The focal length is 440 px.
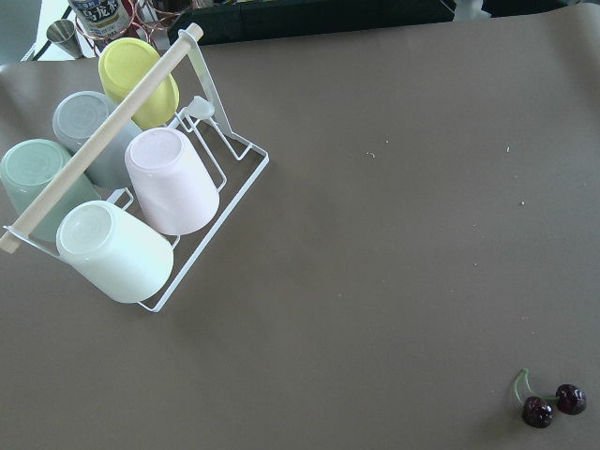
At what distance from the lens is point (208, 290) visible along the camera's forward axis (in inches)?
19.30

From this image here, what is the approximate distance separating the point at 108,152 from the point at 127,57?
0.089 meters

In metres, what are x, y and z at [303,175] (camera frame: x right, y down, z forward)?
(0.003, -0.063, 0.532)

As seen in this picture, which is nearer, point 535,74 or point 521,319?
point 521,319

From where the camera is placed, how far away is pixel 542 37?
0.583m

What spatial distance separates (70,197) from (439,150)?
0.408 m

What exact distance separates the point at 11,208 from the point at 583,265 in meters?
0.671

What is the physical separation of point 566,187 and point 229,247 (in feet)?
1.320

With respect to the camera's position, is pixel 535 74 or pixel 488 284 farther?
pixel 535 74

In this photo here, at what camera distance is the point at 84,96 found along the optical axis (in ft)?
1.268

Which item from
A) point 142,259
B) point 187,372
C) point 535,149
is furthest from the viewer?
point 535,149

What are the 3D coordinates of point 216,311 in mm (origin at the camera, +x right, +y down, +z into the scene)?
(-93, 93, 482)

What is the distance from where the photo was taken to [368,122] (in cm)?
55.2

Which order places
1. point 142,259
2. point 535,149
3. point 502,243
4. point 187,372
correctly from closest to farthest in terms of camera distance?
point 142,259 → point 187,372 → point 502,243 → point 535,149

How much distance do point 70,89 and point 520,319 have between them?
0.627 metres

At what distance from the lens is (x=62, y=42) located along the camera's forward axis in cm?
60.8

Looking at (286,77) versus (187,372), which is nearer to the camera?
(187,372)

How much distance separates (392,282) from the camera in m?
0.485

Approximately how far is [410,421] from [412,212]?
0.741ft

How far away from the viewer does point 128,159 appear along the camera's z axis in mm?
363

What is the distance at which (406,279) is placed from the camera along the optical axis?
0.485 metres

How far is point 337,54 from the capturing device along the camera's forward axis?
23.13 inches

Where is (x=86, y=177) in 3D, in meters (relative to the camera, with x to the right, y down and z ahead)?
(-0.206, -0.048, 0.420)
